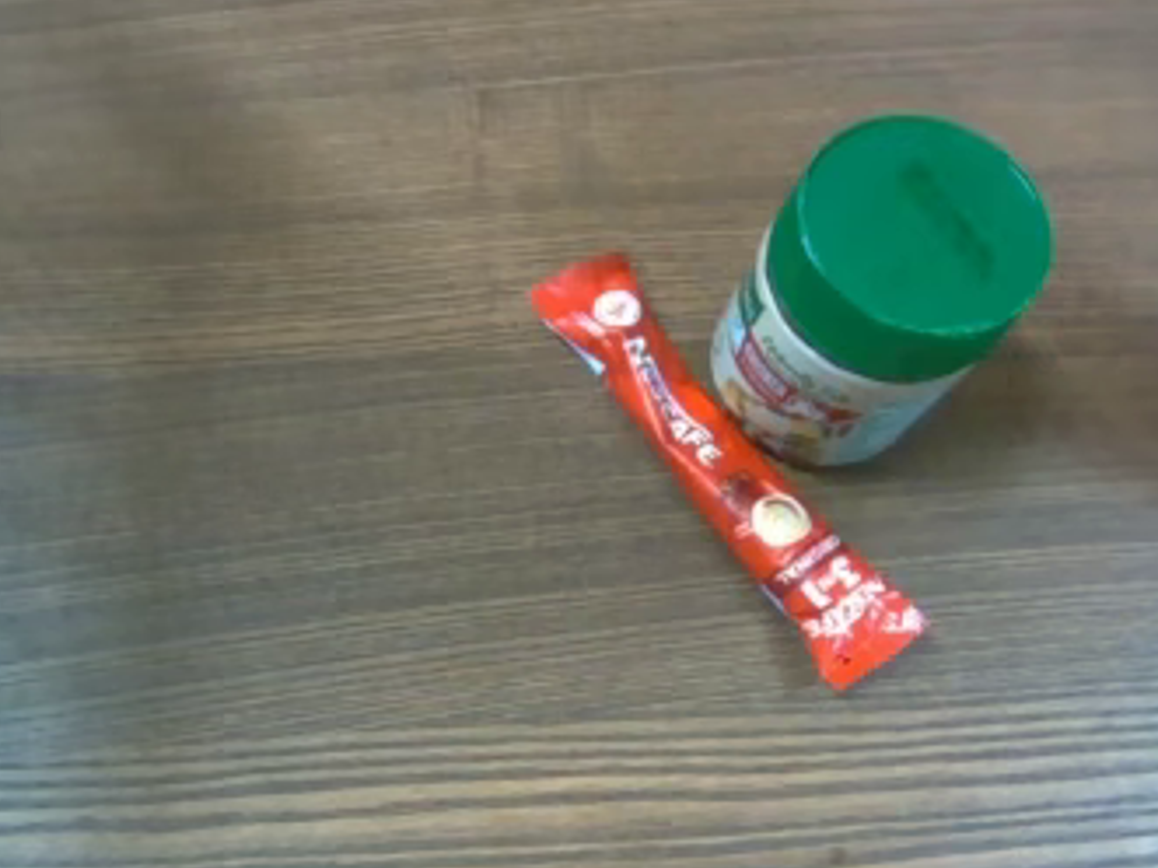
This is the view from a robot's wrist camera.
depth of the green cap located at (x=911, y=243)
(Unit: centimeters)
around 28.2 centimeters

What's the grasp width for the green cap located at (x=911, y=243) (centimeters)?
around 6.3 centimeters

